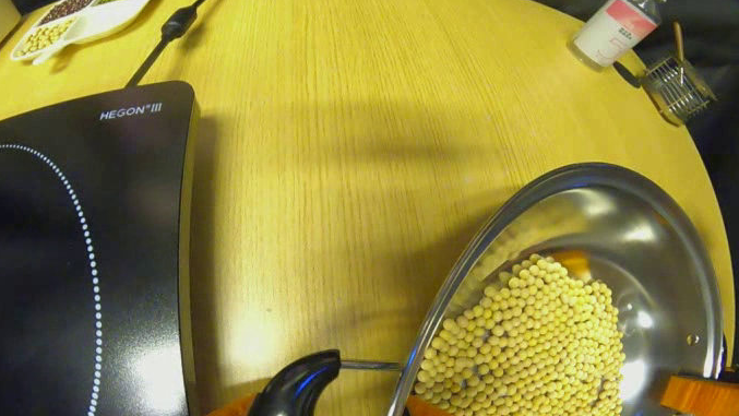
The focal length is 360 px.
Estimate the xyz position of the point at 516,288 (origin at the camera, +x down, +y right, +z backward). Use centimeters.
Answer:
(5.0, 8.7, -18.6)

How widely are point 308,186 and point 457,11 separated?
0.915 ft

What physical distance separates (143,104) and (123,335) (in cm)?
13.3

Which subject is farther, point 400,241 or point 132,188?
point 400,241

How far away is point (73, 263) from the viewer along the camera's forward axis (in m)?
0.114

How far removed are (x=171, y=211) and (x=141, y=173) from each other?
0.029 m

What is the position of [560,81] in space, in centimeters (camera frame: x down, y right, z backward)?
(-15.8, 20.0, -30.5)

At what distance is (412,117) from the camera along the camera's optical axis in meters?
0.230

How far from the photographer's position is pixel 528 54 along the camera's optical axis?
306 mm

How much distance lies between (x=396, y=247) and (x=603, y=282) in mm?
151

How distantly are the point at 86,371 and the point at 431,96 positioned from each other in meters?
0.275

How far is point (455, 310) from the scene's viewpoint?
175 mm

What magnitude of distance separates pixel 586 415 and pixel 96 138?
14.01 inches

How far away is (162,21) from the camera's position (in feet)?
0.736

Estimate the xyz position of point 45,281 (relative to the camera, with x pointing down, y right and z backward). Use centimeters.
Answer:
(3.1, -15.0, -10.6)

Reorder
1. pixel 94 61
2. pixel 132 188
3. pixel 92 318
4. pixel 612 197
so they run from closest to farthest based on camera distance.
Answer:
pixel 92 318
pixel 132 188
pixel 612 197
pixel 94 61

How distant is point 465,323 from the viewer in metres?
0.174

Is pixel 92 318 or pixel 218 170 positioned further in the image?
pixel 218 170

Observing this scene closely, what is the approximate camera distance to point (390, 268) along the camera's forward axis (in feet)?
0.607

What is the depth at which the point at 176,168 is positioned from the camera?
0.143 metres

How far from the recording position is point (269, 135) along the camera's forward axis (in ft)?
0.659

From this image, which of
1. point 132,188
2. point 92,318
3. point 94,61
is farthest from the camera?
point 94,61
